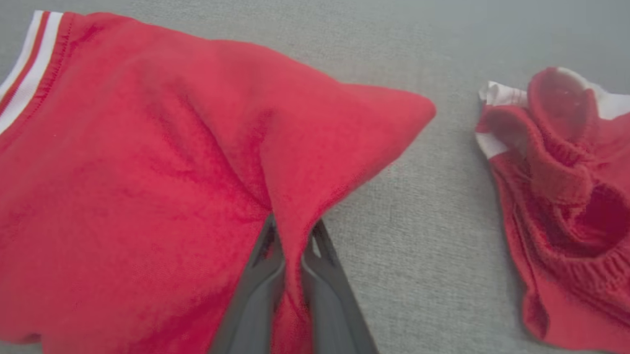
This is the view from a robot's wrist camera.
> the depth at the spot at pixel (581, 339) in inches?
That's 5.8 inches.
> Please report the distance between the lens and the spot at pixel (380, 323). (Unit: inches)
The spot at pixel (380, 323) sits about 5.7 inches away.
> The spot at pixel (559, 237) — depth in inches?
That's 6.3 inches.
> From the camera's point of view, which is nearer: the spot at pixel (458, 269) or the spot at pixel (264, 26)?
The spot at pixel (458, 269) is the nearer one.
